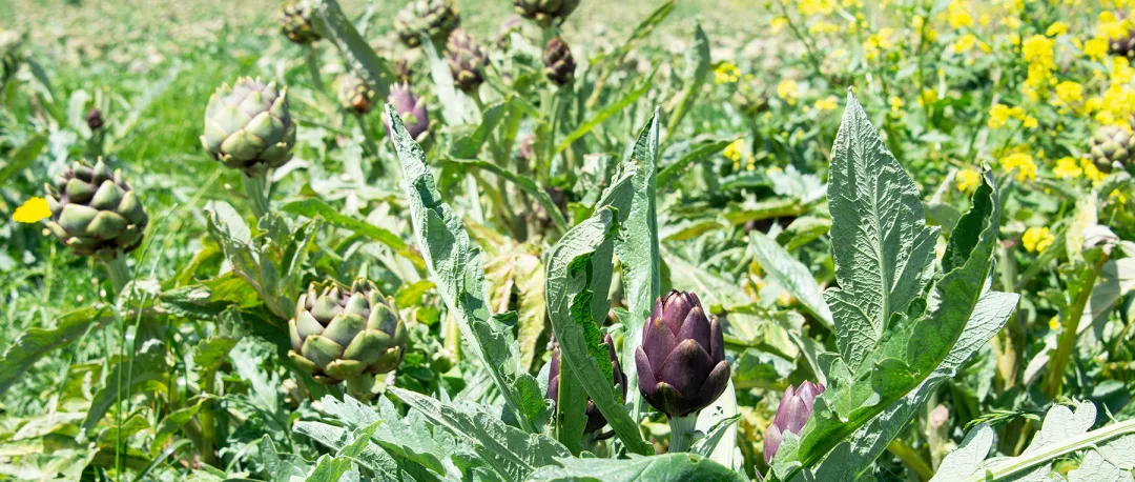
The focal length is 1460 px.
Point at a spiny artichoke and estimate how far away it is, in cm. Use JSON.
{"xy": [681, 356], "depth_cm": 98.7}
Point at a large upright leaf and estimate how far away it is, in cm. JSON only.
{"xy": [463, 280], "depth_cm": 104.6}
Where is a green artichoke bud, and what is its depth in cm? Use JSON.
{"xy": [346, 332], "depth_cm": 124.3}
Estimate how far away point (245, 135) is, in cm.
145.1
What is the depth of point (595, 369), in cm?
99.6
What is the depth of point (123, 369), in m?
1.462
